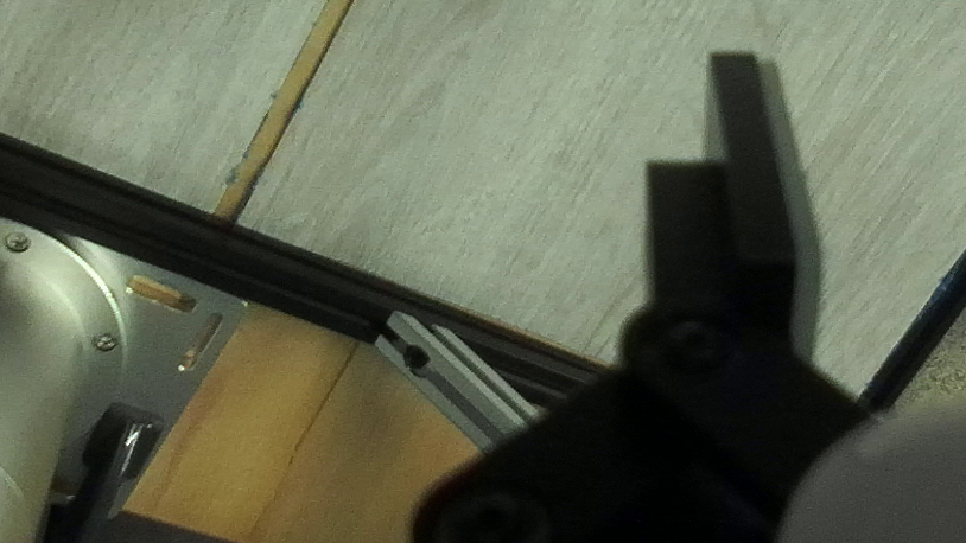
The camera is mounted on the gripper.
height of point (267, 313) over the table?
Around 0.0 cm.

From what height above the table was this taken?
Around 47.8 cm.

